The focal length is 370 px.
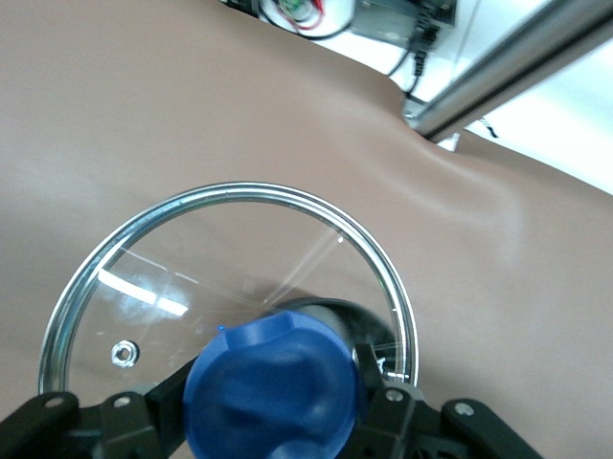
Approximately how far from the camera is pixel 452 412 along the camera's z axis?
0.342 ft

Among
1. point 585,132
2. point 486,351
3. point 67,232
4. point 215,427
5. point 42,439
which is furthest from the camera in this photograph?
point 585,132

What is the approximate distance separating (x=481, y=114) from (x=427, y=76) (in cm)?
14.3

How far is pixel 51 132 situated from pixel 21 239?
0.380ft

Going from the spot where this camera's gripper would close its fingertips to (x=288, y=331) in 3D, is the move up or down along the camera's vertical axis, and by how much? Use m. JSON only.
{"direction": "up", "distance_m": 0.029}

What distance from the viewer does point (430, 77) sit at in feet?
1.56

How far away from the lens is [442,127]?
428 millimetres

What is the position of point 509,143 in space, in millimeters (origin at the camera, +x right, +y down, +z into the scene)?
(266, -120, 491)

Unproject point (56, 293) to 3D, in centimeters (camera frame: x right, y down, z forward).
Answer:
(-25.8, 6.1, 37.6)

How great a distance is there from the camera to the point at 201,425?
11.8 cm

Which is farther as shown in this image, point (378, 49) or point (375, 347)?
point (378, 49)

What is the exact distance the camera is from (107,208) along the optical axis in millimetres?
393

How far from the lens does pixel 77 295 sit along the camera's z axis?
0.17 m

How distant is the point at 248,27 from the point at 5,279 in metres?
0.38

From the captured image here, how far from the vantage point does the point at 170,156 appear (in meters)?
0.41

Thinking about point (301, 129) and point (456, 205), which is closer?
point (301, 129)

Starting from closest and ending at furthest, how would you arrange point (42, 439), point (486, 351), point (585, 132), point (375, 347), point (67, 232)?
point (42, 439) → point (375, 347) → point (67, 232) → point (486, 351) → point (585, 132)

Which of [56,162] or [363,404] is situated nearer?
[363,404]

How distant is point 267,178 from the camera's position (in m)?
0.43

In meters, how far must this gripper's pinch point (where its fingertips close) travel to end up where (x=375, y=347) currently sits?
0.06

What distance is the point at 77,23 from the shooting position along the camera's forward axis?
403 mm

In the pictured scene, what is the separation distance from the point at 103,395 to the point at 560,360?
0.54m

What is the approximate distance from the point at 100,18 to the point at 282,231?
311 millimetres

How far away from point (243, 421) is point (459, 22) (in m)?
0.55

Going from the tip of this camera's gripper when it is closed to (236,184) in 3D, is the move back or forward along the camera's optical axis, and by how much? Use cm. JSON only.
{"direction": "forward", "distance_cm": 2.2}

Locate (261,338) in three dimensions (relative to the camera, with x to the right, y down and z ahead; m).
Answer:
(-0.017, 0.036, 0.126)

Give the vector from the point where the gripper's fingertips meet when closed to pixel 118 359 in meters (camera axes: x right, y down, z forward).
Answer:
(-0.156, 0.047, 0.156)
